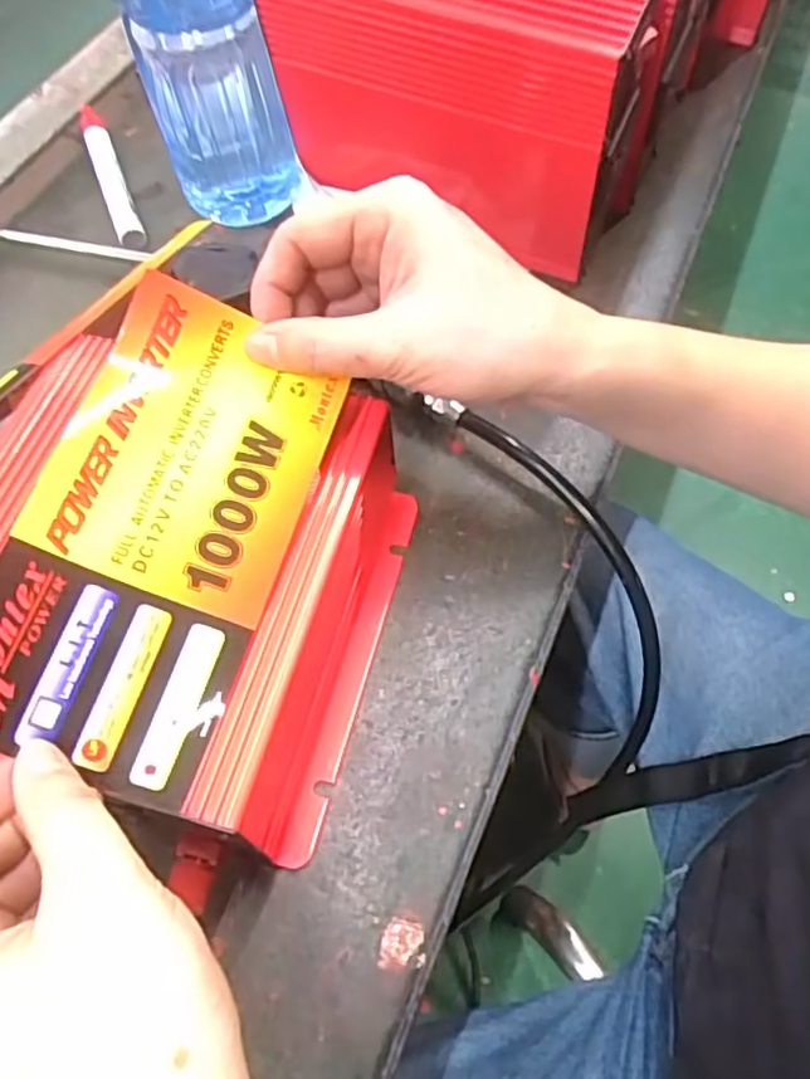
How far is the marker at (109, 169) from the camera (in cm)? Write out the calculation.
Opposite edges: (83, 106), (136, 249)
Physical size parallel to the image plane ≈ 9.3 cm
Size in pixels = √((136 − 83)² + (249 − 106)²) = 153 px
Focal length ≈ 780 px
Depth = focal length × physical size / size in pixels = 780 × 9.3 / 153 = 47.4 cm
